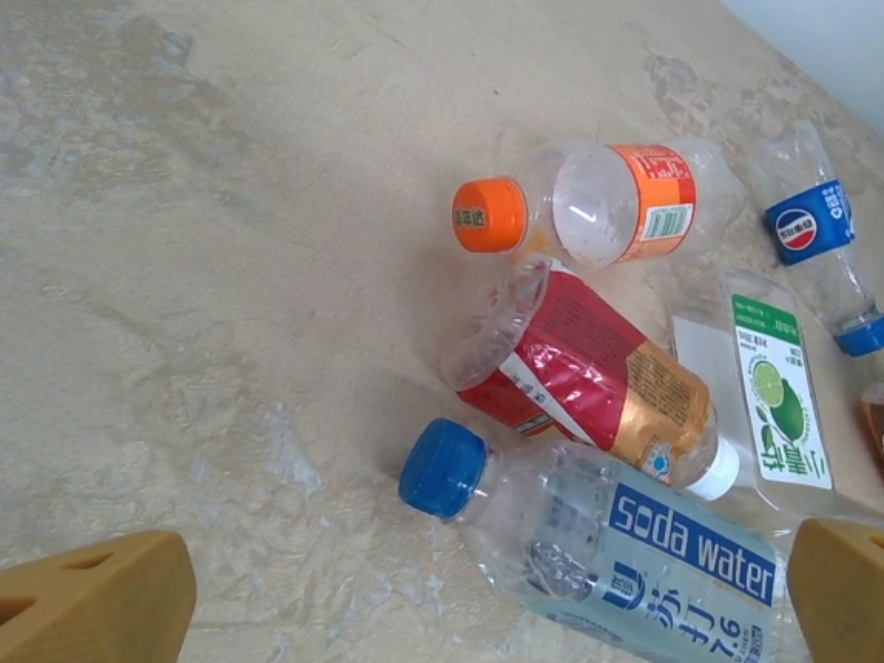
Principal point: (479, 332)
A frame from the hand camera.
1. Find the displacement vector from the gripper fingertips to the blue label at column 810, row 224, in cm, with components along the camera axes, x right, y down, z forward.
(21.0, -10.3, 28.6)
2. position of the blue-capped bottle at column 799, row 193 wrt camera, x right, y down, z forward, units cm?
(20.6, -8.9, 38.4)
